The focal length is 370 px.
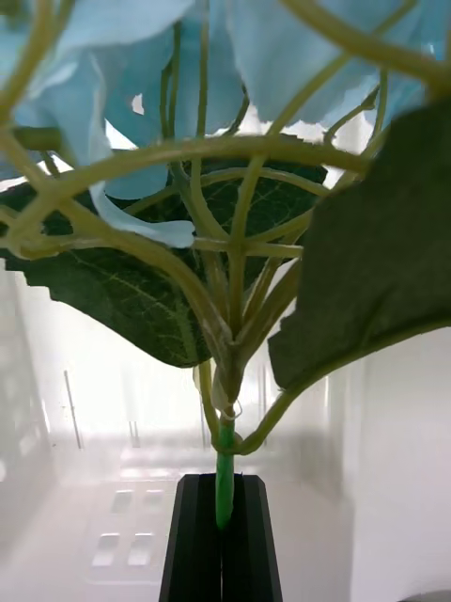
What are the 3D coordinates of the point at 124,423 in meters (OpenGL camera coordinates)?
(-0.083, -0.103, -0.309)

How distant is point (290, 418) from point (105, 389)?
0.15 metres

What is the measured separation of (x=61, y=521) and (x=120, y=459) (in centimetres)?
6.1

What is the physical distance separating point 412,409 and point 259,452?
0.13 meters

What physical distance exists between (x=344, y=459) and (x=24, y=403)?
0.25 meters

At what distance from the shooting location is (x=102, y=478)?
0.32 metres

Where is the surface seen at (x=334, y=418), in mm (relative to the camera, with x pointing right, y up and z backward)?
(87, -91, -287)

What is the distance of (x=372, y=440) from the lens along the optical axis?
12.51 inches

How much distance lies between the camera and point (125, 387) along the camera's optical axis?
0.985 feet

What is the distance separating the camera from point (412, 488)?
33.0cm

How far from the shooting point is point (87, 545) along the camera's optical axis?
26.8 cm

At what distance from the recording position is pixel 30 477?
0.955 feet

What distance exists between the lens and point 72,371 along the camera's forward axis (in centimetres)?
29.7

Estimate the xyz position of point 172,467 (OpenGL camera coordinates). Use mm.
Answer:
(-44, -143, -317)

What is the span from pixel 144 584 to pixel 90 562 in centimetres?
4.4

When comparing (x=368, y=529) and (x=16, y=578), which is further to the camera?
(x=368, y=529)

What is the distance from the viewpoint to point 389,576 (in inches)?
14.16

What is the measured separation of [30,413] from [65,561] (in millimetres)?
109

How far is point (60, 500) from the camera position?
0.989 ft
